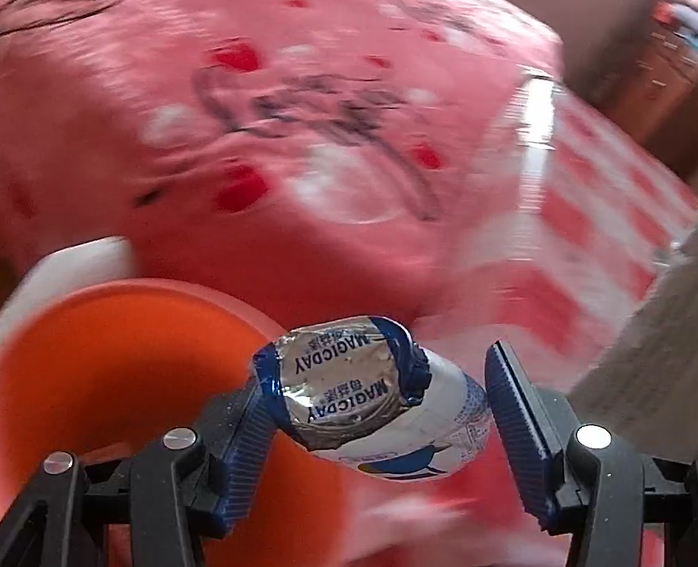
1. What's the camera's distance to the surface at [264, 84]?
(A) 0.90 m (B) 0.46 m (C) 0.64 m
B
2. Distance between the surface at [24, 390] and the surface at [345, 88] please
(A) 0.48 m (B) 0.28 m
A
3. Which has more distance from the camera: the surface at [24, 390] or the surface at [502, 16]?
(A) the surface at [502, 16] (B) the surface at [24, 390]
A
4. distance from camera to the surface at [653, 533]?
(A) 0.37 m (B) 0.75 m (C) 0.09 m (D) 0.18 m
D
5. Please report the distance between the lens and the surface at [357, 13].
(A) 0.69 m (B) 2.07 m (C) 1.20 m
A
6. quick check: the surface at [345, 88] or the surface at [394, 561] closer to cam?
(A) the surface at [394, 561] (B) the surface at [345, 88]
A
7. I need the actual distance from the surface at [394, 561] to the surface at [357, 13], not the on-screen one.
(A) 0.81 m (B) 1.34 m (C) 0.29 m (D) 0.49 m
A
